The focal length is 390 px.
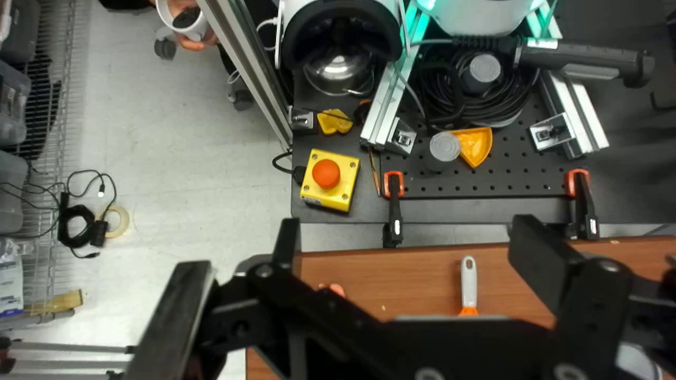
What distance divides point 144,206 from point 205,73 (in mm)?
538

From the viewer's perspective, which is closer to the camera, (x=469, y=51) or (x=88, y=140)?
(x=469, y=51)

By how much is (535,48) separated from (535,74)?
42 mm

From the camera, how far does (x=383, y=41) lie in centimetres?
54.7

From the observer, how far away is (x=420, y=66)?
1.911ft

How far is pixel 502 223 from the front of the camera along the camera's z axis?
1.916 ft

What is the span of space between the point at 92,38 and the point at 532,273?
183.6cm

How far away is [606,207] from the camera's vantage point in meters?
0.561

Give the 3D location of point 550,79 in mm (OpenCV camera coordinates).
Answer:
(312, -161, 566)

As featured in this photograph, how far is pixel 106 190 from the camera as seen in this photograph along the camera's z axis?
1399mm

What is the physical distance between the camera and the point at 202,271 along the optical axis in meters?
0.112

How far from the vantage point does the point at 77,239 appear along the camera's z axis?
1.354 metres

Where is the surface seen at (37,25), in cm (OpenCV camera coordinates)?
(-115.2, -63.2, 149.0)

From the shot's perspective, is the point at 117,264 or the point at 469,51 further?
the point at 117,264

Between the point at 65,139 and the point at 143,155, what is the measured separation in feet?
1.045

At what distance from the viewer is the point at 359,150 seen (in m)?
0.614

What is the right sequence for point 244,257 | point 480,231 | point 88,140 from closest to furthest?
point 480,231, point 244,257, point 88,140

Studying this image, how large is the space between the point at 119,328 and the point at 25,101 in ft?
2.808

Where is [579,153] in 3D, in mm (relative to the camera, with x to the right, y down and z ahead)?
(347, -51, 554)

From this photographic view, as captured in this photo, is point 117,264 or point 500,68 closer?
point 500,68

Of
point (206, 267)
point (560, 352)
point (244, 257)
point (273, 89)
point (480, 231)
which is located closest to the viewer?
point (560, 352)

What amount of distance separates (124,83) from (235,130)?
1.595 feet

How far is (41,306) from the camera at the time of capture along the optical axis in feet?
4.211
